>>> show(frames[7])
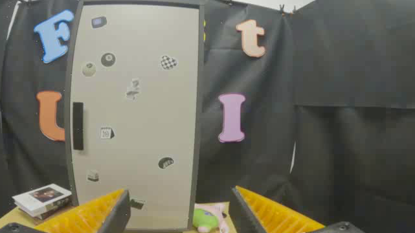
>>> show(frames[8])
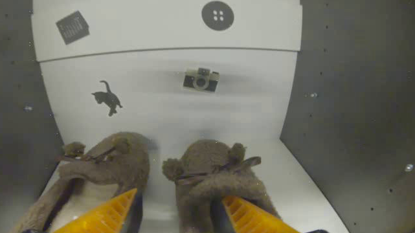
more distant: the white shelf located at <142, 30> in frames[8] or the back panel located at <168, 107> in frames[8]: the back panel
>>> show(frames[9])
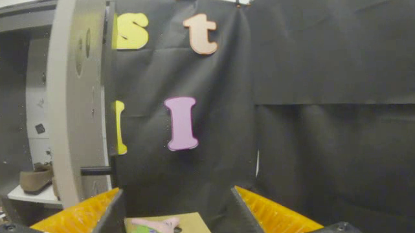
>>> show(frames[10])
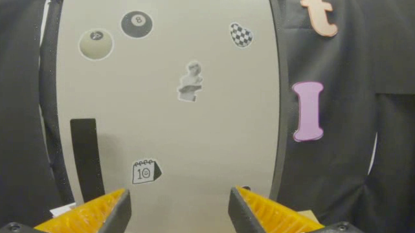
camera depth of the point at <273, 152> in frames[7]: 123 cm
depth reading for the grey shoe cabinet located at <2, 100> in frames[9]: 40 cm
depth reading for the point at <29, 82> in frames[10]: 71 cm
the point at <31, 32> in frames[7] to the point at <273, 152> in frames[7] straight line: 178 cm
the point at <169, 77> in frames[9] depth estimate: 95 cm
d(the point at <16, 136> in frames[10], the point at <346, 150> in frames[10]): 153 cm
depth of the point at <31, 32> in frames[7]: 85 cm
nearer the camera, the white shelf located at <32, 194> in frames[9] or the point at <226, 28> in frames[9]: the white shelf located at <32, 194> in frames[9]
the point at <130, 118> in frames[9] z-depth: 90 cm
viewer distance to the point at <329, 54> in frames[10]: 76 cm
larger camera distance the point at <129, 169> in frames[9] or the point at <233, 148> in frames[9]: the point at <233, 148> in frames[9]
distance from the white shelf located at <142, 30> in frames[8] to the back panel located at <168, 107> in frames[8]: 11 cm
